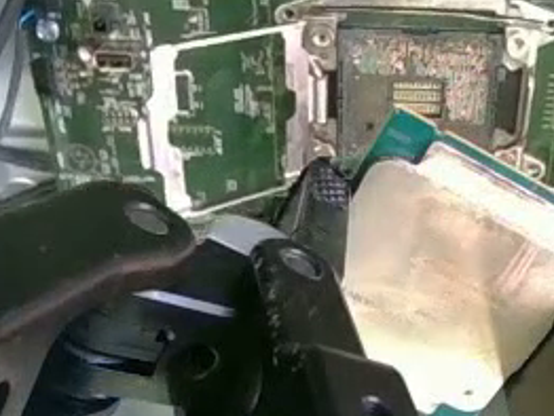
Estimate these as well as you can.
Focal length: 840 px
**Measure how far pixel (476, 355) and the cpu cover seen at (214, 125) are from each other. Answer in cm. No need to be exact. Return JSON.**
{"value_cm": 20}

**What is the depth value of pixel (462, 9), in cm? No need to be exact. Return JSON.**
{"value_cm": 30}

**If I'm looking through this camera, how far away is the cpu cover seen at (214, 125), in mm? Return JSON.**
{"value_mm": 335}

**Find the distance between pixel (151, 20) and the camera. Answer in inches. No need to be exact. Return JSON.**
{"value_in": 13}

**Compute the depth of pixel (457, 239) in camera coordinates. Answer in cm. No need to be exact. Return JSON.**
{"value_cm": 14}

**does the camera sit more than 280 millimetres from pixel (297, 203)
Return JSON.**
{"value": false}

